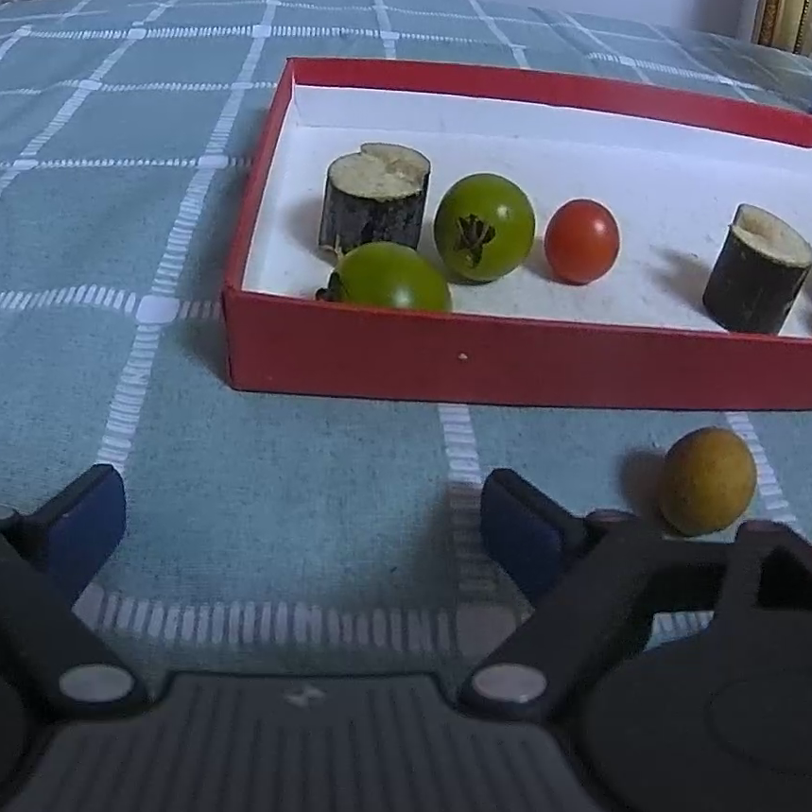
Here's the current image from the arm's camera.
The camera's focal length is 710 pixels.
1. If the arm carries something sideways from the yellow-brown round fruit at column 709, row 474 to the green fruit at column 483, row 222, which direction does it move across the picture, left or right?
Left
2. If you slide a card upward over the picture from the bottom, which of the green fruit at column 483, row 222 or the yellow-brown round fruit at column 709, row 474 disappears sooner?
The yellow-brown round fruit
3. Turn the photo upside down with a half-turn. Is the yellow-brown round fruit at column 709, row 474 then to the right or left of the green fruit at column 483, row 222?
Left
4. Starting from the centre of the picture, which direction leads toward the red box at column 666, row 158, left or right?
Right
